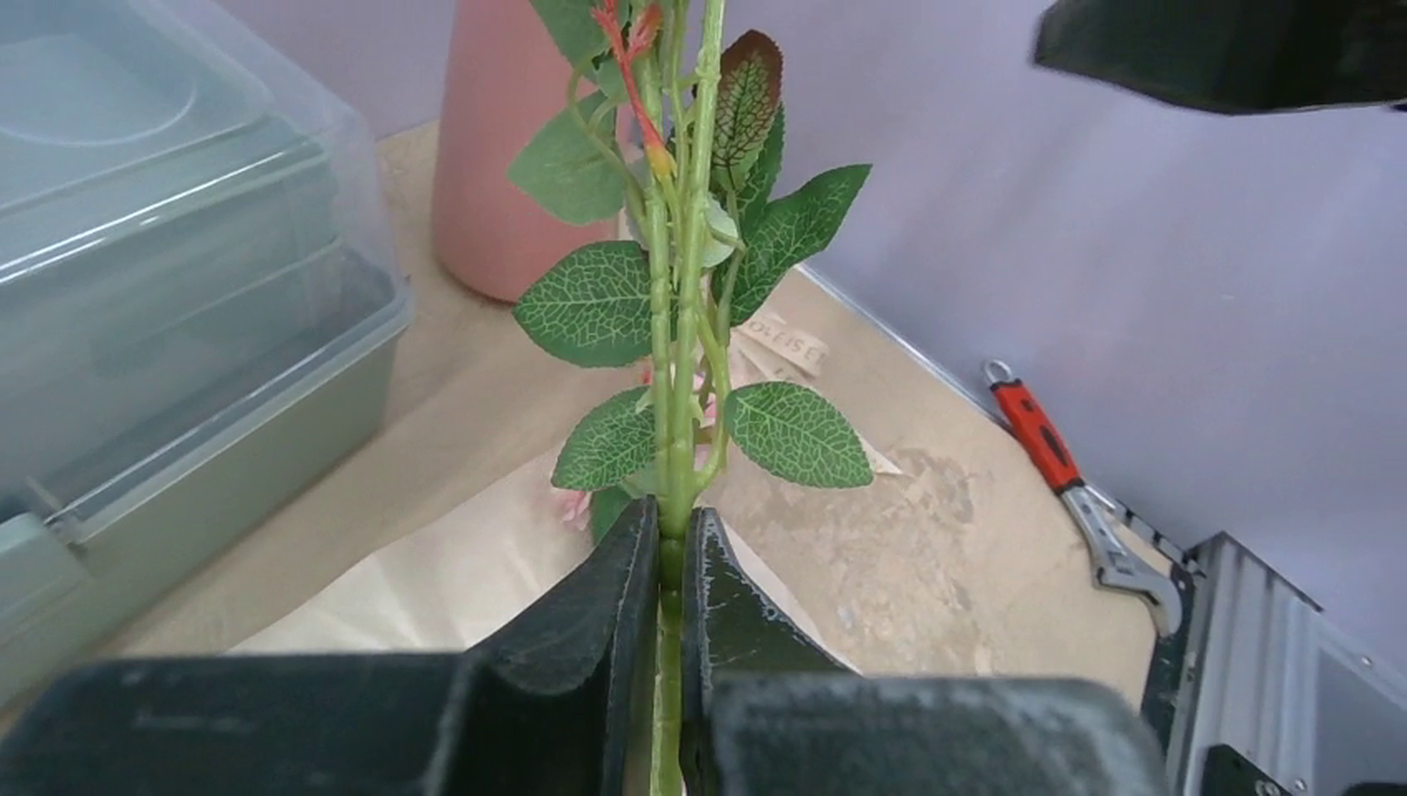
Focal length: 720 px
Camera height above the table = 401 mm
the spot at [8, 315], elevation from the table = 195 mm
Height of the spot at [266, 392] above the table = 112 mm
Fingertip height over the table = 272 mm
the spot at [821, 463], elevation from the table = 293 mm
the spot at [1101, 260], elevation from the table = 139 mm
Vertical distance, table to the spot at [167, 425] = 120 mm
